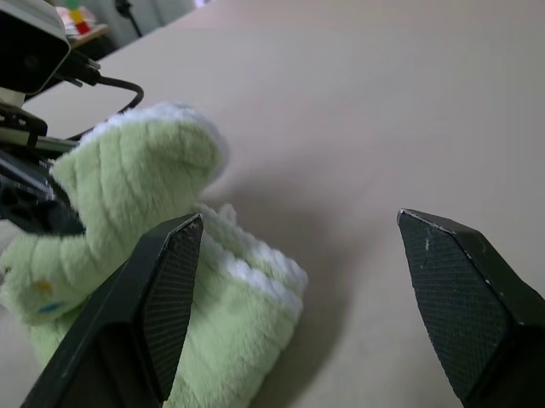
Work out how far the surface at (88, 157) is from the camera's viewpoint. 13.8 cm
What is the depth separation between the surface at (217, 373) and the surface at (219, 222), the farther of the two? 3.0 cm
checking depth order, the surface at (91, 152) or the surface at (99, 293) nearer the camera? the surface at (99, 293)
From where this photo was taken, how far away is the surface at (180, 167)? 14.4 cm
From this vantage point, how far off is the surface at (146, 162)? 13.5 cm
